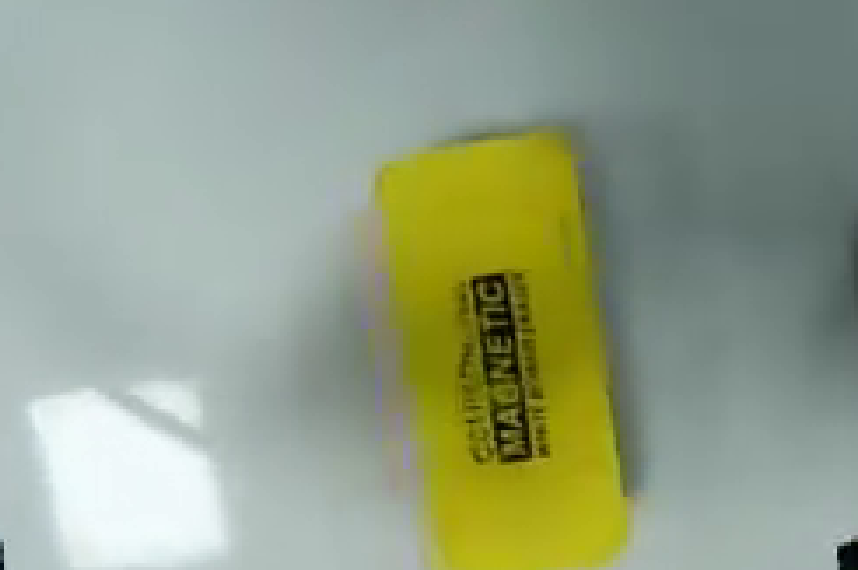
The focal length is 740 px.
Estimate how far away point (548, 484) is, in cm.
16.9
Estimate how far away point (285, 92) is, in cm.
20.4
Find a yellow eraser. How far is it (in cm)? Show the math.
Pixel: (485, 236)
Endpoints: (404, 374), (601, 345)
Apparent span = √((601 - 404)² + (374 - 345)²) = 199 px
Real span ≈ 4.7 cm
Distance from the camera = focal length · real span / apparent span = 740 · 4.7 / 199 = 17.5 cm
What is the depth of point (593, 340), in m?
0.171
